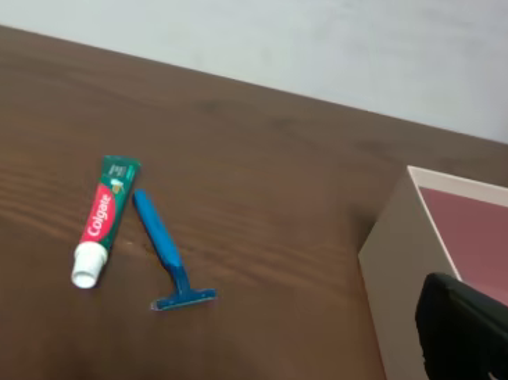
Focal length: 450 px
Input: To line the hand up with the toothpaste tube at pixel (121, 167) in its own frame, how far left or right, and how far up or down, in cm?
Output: 6.3 centimetres to the left, 11.9 centimetres down
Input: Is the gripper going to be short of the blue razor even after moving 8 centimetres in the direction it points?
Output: Yes
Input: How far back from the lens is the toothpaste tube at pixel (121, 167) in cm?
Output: 38.8 centimetres
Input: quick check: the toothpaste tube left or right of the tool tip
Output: Left
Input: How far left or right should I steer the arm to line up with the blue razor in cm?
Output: 0.4 centimetres to the left
